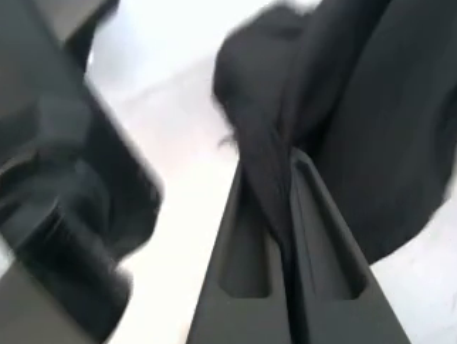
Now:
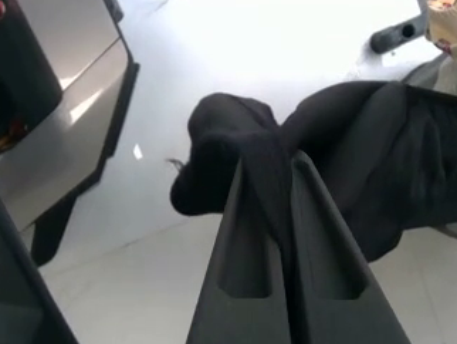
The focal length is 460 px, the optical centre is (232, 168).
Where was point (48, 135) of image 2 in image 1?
out of view
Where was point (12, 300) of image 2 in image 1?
[57, 96]
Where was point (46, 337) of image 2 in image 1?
[97, 135]
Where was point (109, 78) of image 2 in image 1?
out of view
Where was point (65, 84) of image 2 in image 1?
out of view
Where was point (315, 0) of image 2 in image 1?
out of view
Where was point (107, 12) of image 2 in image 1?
out of view
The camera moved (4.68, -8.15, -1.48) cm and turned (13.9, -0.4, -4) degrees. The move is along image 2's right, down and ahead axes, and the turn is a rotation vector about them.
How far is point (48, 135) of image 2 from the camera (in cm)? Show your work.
Match in image 1: out of view, so can't triangulate
Depth by eye ≈ 54.5 cm
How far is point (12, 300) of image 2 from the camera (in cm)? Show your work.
Match in image 1: (57, 96)
Lens distortion: small
Corrected for the turn = (57, 96) rotated by (-13.9, 0.4, 4) degrees = (64, 196)
Parallax in y = 196 - 300 = -104 px
Pixels from centre = 196 - 168 = 28 px
Depth = (focal length · move down - pixels from centre · move ahead) / parallax = (460 · (-8.15) - 28 · (-1.48)) / (-104) = (-3749 - (-41.44)) / (-104) = -3707.56 / (-104) = 35.6 cm
